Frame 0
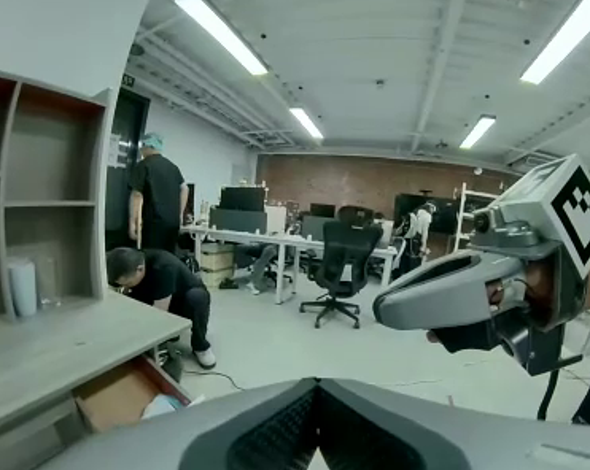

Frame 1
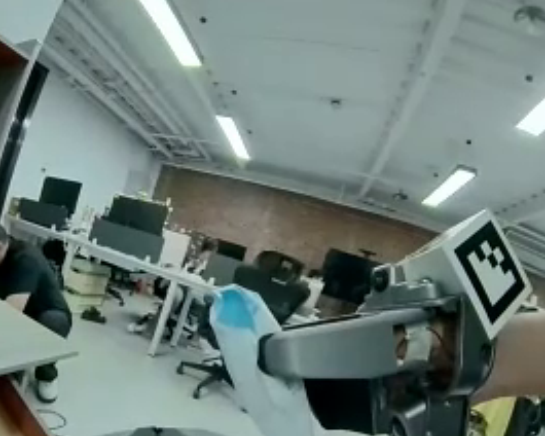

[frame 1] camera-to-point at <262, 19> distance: 2.5 m
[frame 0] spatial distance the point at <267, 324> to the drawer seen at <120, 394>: 1.8 m
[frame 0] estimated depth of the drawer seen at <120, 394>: 0.4 m
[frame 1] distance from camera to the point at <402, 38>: 2.3 m
